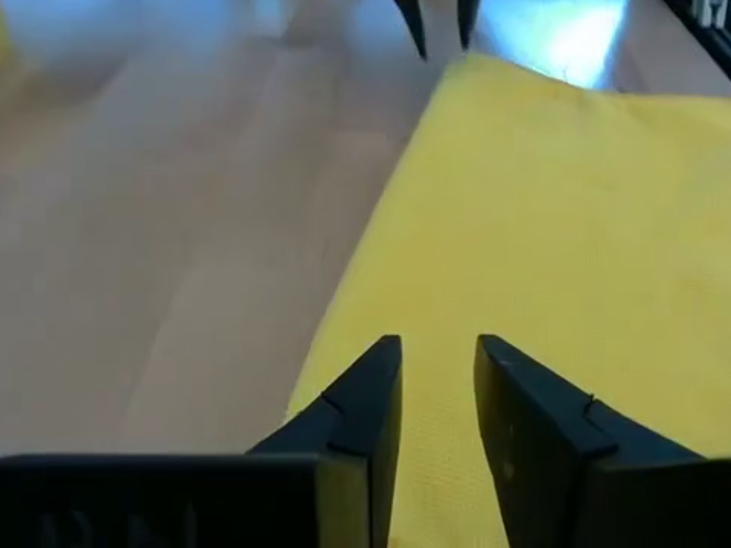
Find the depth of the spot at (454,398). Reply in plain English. Seen from the camera, the spot at (454,398) lies at a depth of 16.9cm.
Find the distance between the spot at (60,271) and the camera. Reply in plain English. The estimated depth of the spot at (60,271) from the camera is 21.1cm.
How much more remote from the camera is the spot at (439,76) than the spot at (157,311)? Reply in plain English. The front-to-back separation from the spot at (157,311) back to the spot at (439,76) is 14.0cm.
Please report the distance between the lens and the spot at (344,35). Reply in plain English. The estimated depth of the spot at (344,35) from the camera is 37.6cm.
